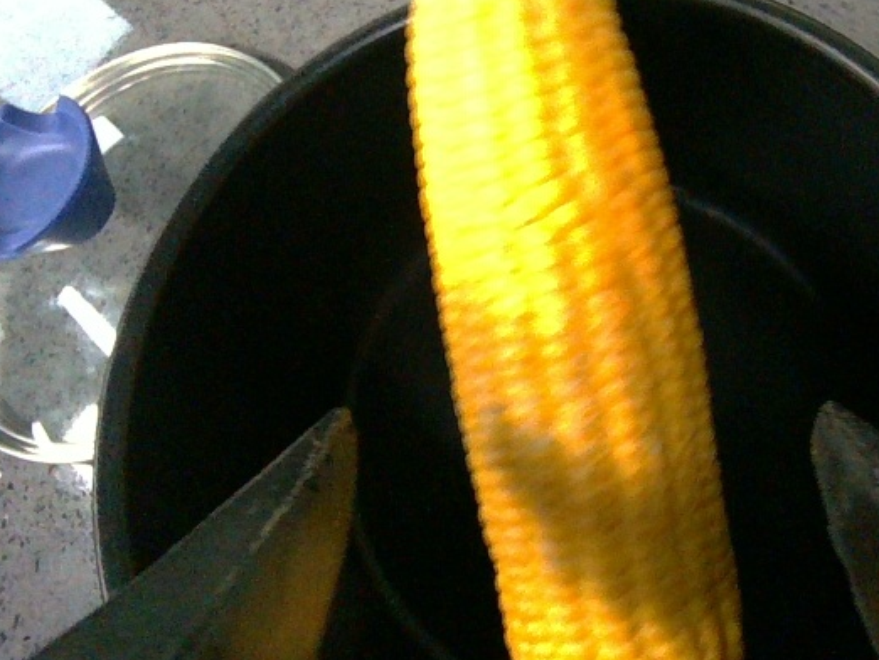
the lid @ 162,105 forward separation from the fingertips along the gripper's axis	18.6 cm
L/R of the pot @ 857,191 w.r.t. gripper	right
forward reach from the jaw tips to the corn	0.9 cm
